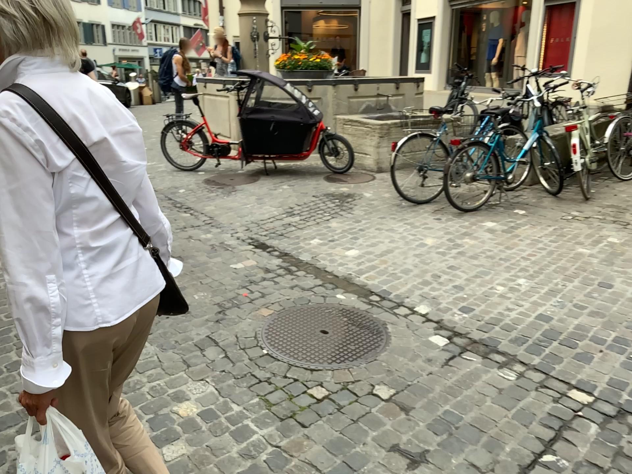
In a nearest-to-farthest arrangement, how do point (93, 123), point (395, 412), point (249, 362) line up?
point (93, 123), point (395, 412), point (249, 362)

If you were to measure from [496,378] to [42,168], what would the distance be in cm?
219

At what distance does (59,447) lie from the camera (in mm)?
1143

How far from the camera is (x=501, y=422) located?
2.18 meters

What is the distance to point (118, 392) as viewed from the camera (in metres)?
1.45

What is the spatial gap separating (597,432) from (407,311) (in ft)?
4.07

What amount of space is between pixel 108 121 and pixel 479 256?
3290mm

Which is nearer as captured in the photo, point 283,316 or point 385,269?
point 283,316

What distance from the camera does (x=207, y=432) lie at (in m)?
2.09

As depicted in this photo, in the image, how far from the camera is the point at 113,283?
3.82ft

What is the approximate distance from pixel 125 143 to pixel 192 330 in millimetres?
1896

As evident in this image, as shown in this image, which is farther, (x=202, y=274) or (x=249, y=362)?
(x=202, y=274)

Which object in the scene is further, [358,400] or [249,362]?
[249,362]

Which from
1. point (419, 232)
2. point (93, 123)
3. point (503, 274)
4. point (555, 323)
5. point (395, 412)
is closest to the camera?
point (93, 123)

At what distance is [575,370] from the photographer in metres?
2.56

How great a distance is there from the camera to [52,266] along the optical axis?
3.40ft

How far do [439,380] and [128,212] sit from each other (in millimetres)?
1790

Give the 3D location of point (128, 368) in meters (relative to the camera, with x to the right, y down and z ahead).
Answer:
(-0.49, 0.35, 1.40)

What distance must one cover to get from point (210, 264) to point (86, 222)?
282 cm

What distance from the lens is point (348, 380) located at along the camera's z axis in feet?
8.09

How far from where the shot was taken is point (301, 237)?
4488 mm

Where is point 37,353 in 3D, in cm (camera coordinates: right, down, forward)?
(-56, 24, 107)

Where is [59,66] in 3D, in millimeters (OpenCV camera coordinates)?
(-526, -357, 1099)
